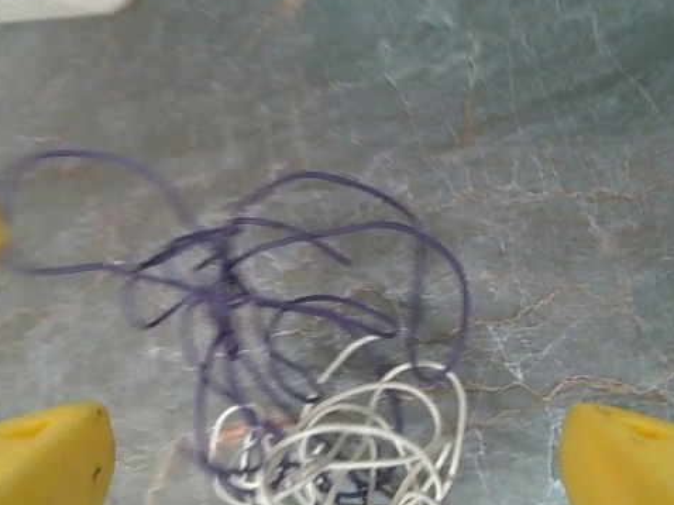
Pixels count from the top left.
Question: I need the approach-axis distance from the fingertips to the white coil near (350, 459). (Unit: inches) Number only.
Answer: 2.4

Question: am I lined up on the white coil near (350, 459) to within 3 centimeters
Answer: no

